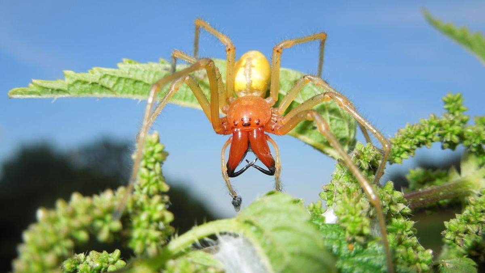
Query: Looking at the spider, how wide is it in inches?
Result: around 0.9 inches
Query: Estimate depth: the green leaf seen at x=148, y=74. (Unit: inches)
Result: around 2.0 inches
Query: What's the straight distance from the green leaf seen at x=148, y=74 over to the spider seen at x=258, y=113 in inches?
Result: around 0.4 inches
